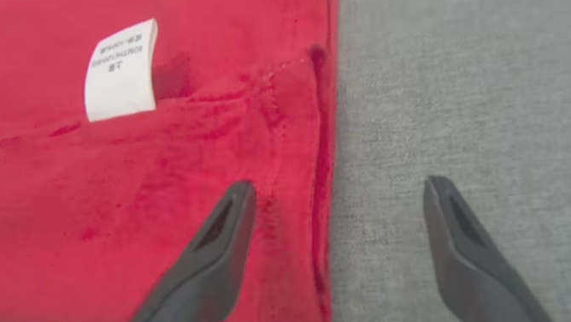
From the camera, how far is the point at 114,116 (centimetres)? Format: JSON
=> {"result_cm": 14.9}
Between the point at 330,211 and the point at 505,307, which is at greater depth? Format: JSON
=> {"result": "point at 330,211"}
What is the distance between the point at 132,120 and the point at 378,15, measured point to point (centimetres)? Format: JSON
=> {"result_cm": 9.1}
Which has the larger depth value, the point at 197,66 or the point at 355,271? Format: JSON
=> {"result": "point at 197,66"}
What depth would a depth sensor at the camera report for the point at 378,15 (centimetres)? Format: JSON
=> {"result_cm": 14.5}
depth from camera for the point at 132,120
I need it in centimetres. Format: JSON
=> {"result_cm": 14.7}
Please estimate how far the point at 505,307 lies from the point at 197,66. I need it in centimetres. Format: JSON
=> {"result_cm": 12.9}
